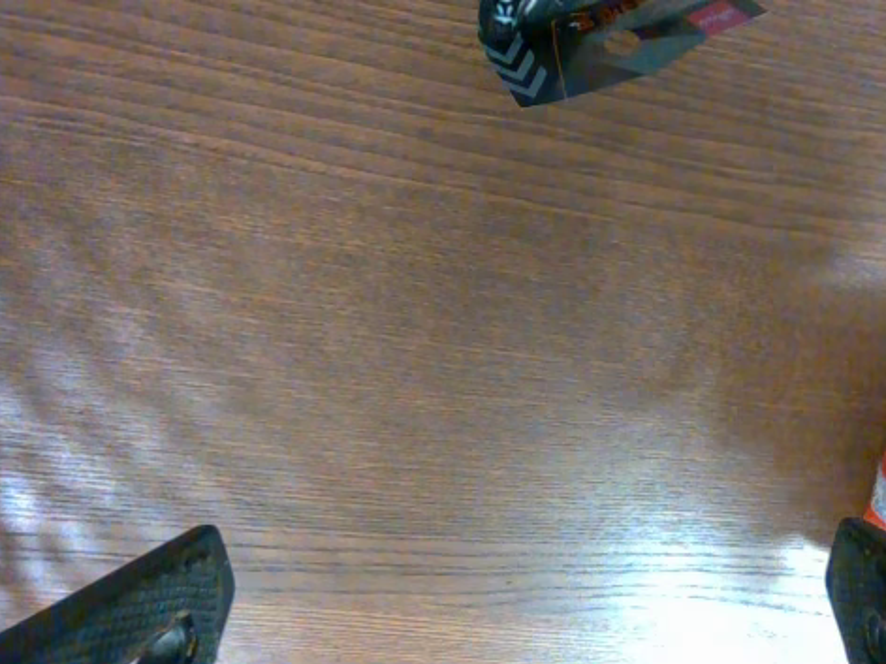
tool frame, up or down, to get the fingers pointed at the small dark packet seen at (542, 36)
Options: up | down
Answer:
up
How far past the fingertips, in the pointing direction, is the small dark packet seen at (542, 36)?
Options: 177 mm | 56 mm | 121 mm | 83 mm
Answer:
121 mm
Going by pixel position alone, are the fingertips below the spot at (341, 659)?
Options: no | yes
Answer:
no
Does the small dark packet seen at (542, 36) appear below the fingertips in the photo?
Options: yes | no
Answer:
no
